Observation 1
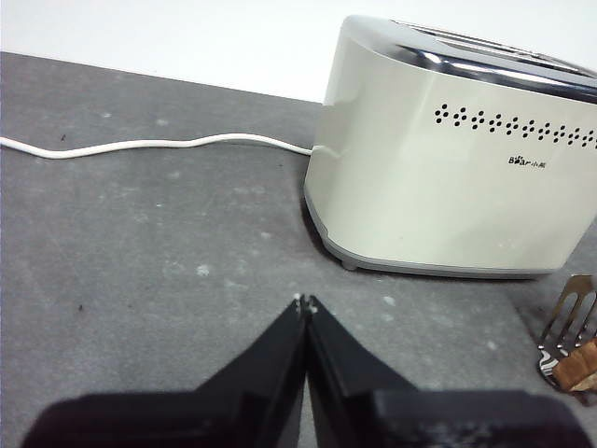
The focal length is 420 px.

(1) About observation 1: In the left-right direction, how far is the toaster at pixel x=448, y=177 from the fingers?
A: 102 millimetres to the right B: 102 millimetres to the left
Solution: A
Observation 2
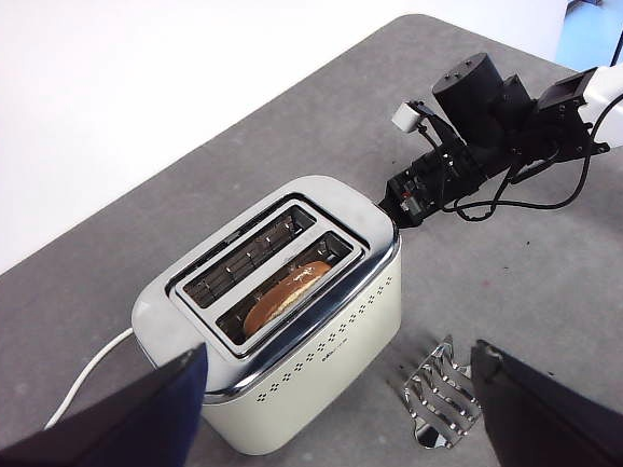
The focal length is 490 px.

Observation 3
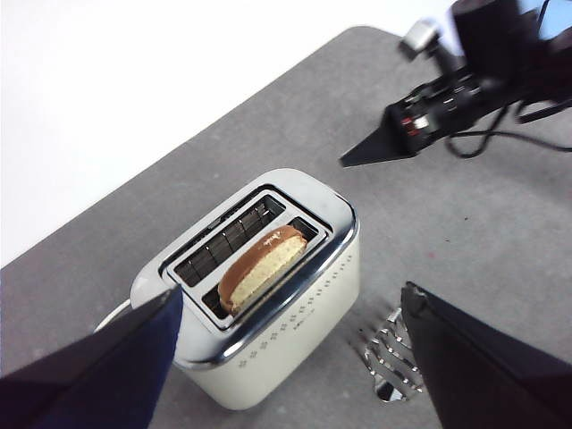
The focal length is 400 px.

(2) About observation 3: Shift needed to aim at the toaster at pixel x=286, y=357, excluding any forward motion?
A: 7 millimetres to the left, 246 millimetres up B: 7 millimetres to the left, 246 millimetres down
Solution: B
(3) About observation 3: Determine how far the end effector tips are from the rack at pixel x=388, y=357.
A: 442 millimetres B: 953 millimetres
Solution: A
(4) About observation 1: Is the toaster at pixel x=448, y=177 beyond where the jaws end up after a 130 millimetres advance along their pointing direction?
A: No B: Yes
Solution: B
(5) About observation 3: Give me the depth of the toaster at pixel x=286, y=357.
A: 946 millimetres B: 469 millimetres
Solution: B
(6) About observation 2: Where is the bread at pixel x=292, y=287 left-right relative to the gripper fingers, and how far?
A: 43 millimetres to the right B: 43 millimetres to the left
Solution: B
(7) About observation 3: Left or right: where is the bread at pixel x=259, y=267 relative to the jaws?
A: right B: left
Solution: B
